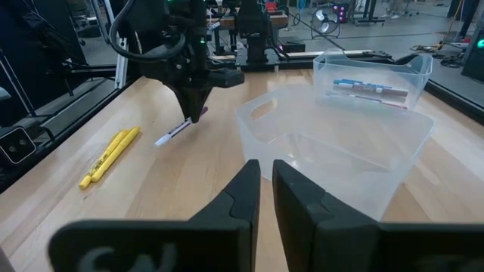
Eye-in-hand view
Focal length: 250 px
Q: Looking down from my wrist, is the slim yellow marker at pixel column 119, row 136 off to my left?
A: Yep
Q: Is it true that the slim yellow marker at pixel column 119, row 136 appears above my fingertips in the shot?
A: Yep
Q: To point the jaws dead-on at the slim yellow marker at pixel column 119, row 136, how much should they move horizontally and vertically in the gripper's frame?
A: 8.5 in to the left / 3.5 in down
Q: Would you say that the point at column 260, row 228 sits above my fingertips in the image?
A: Nope
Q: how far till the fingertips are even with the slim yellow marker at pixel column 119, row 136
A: 11.2 in
